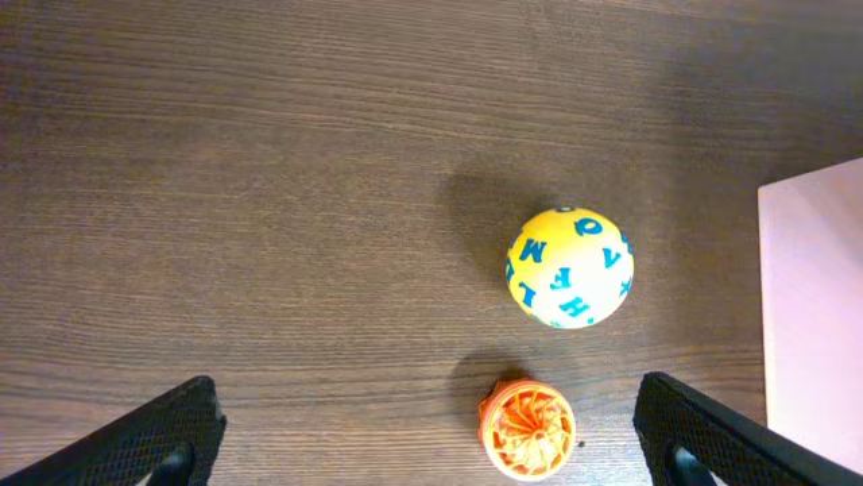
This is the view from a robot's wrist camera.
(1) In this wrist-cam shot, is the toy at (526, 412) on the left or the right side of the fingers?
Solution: Right
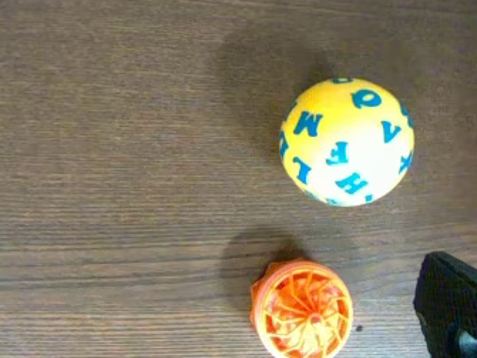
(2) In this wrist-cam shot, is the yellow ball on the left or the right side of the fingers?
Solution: Right
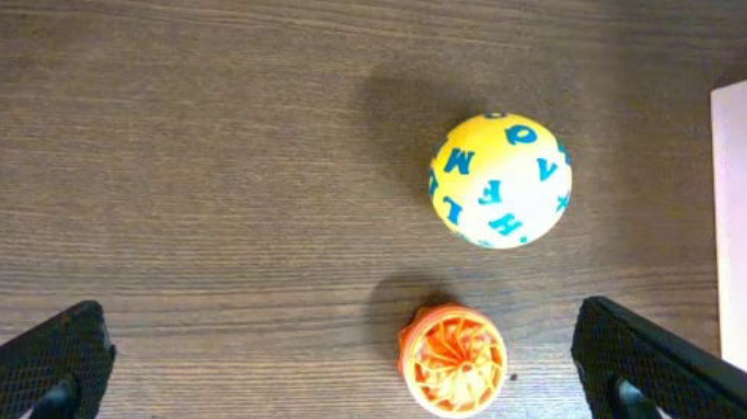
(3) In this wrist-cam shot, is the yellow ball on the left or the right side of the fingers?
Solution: Right
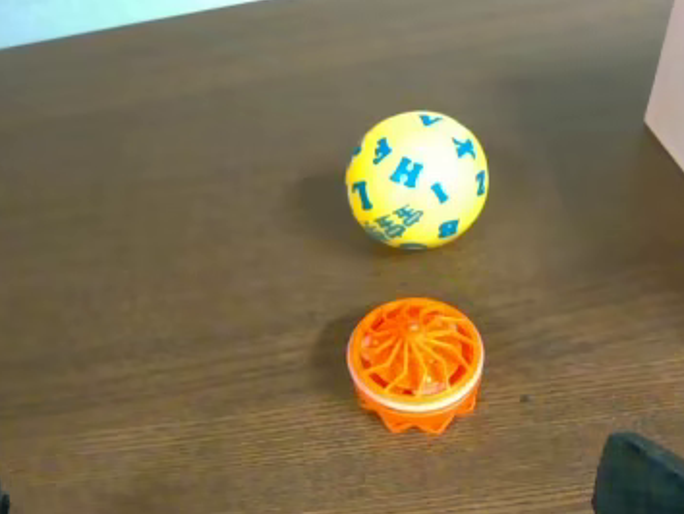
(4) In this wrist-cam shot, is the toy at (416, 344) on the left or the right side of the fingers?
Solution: Right
